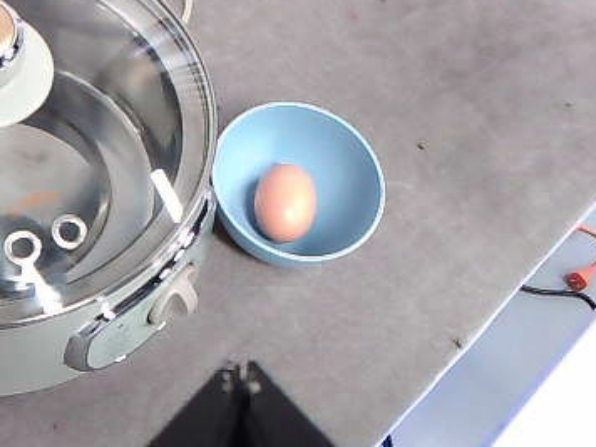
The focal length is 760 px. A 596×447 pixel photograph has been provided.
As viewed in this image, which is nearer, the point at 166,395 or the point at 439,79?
the point at 166,395

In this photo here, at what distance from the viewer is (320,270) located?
545mm

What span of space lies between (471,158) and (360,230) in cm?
16.3

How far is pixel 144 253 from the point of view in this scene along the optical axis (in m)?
0.377

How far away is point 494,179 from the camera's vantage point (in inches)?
24.34

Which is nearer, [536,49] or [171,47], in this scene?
[171,47]

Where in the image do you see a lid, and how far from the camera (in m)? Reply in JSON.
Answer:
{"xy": [111, 81], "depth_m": 0.481}

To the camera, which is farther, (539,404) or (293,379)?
(539,404)

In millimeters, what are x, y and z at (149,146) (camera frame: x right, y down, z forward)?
(-96, -50, 486)

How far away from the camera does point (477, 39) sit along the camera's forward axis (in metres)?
0.679

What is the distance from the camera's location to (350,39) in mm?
643

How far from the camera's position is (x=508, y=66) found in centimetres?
67.4

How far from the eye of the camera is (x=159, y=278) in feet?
1.268

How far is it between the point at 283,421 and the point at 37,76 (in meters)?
0.293

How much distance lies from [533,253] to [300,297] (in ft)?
0.622

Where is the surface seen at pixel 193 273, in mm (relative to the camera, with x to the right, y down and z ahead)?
(-58, 28, 417)

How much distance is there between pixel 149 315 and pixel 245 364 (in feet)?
0.379

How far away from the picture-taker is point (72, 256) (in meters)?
0.416
